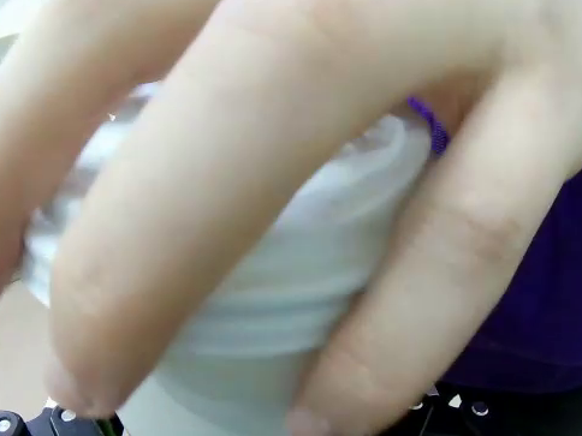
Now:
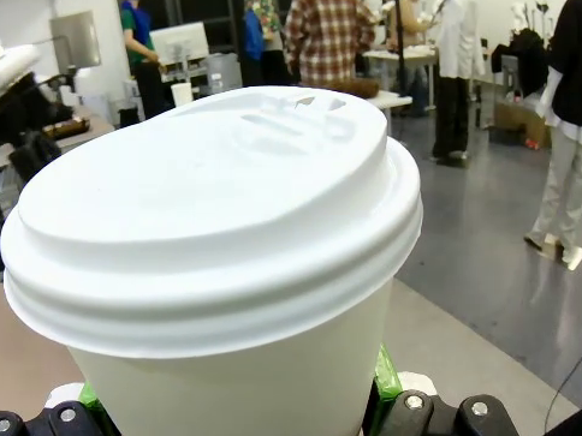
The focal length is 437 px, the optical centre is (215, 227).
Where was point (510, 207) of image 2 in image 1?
hidden
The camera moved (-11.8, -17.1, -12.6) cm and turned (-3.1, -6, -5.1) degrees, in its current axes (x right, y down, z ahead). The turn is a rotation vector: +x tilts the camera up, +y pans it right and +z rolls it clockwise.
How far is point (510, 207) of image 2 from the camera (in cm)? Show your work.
In image 1: hidden, so can't triangulate
Estimated depth ≈ 258.7 cm
